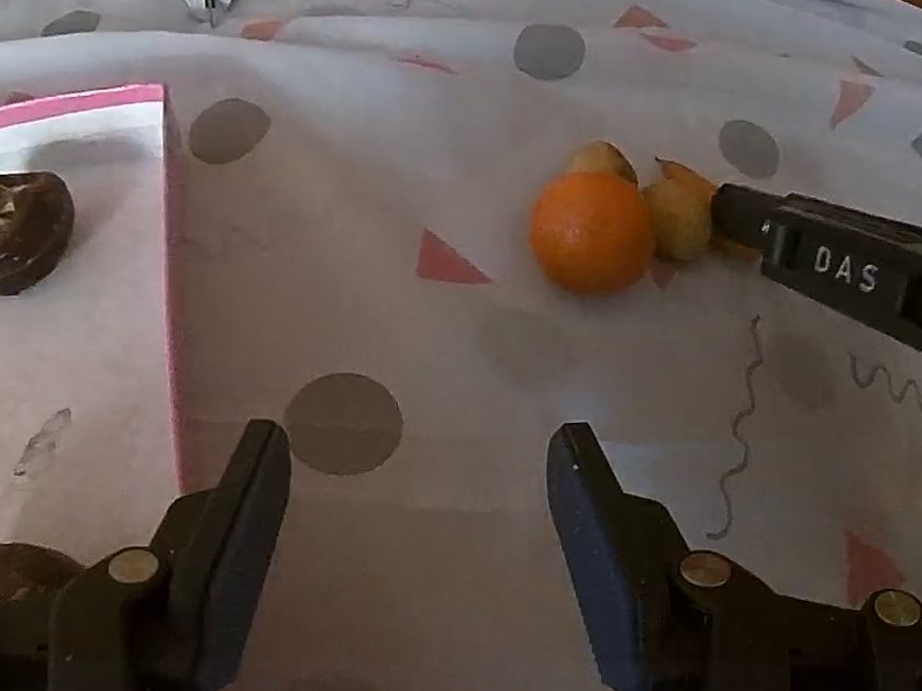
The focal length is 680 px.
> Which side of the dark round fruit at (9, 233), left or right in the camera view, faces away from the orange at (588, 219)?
Left
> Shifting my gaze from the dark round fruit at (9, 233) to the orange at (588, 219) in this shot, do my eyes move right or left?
Right
